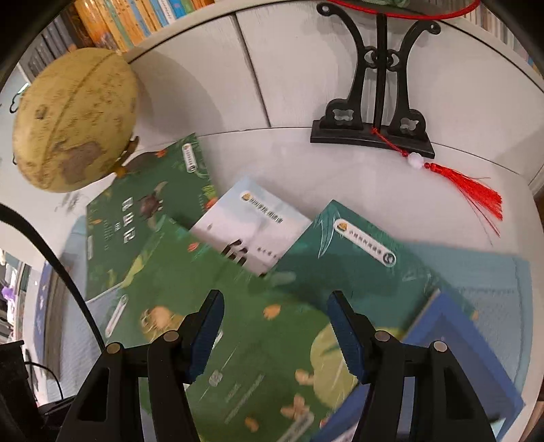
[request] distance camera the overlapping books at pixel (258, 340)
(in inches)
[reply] Maybe 5.3 in.
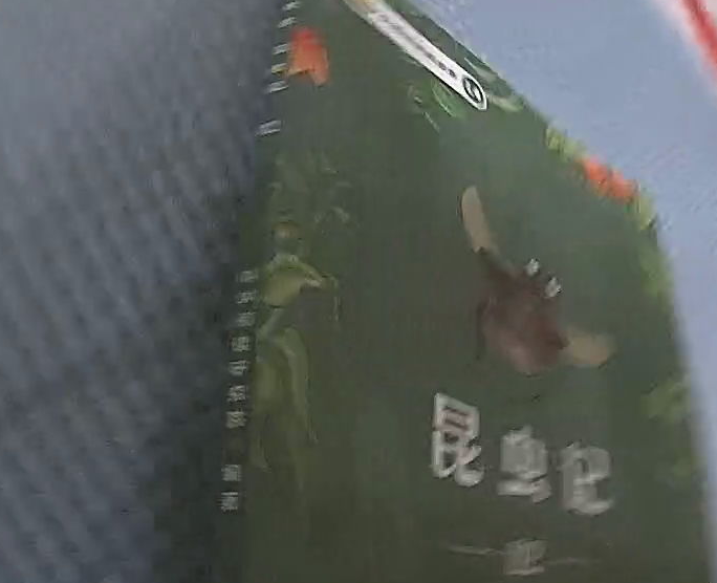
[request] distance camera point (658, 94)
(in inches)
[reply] Maybe 12.0 in.
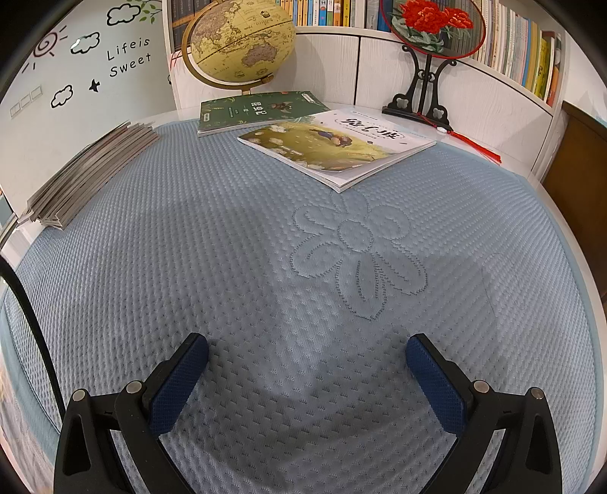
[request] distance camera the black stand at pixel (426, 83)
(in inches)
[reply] Maybe 11.8 in.
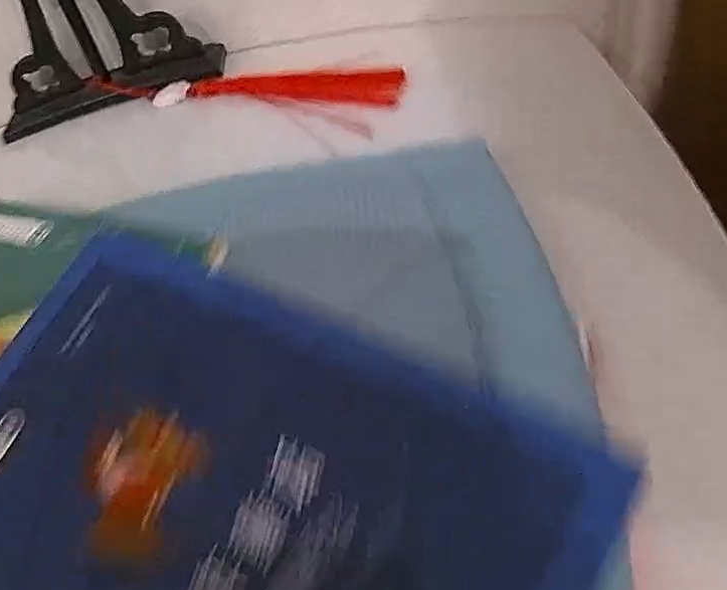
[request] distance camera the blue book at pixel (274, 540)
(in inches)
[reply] Maybe 6.0 in.
